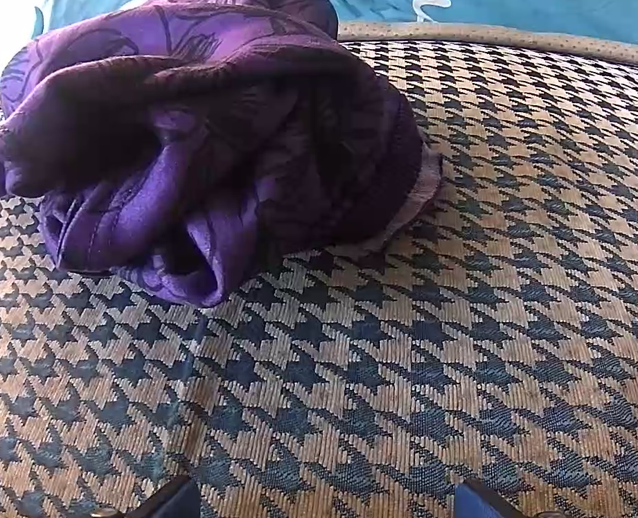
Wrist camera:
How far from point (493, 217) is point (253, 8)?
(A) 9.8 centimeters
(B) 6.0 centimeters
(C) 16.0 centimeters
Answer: C
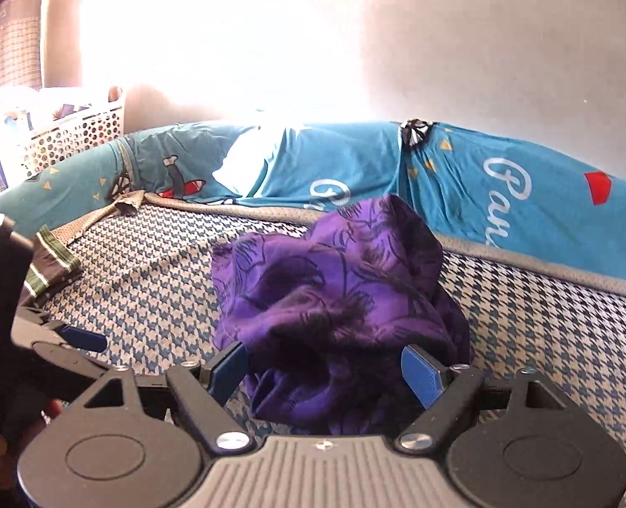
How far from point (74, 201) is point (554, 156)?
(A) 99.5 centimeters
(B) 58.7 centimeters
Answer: A
